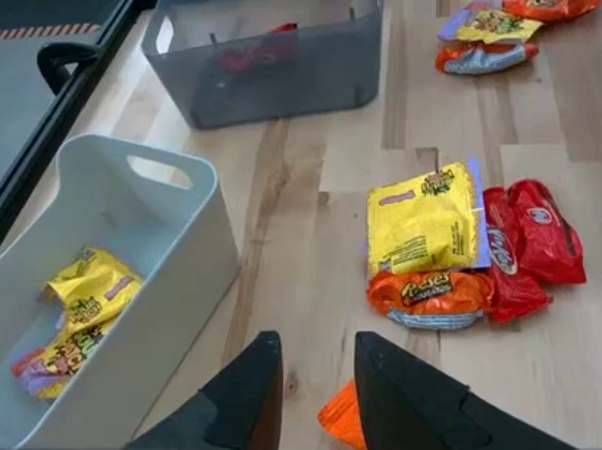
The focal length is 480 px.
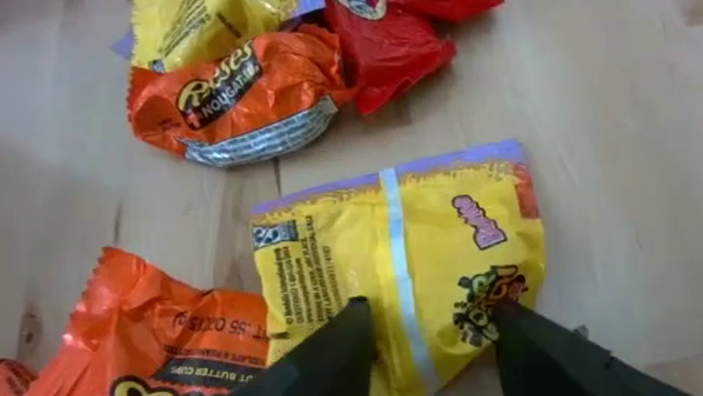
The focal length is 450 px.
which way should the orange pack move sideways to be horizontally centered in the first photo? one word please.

Left.

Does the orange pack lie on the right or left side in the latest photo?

Left.

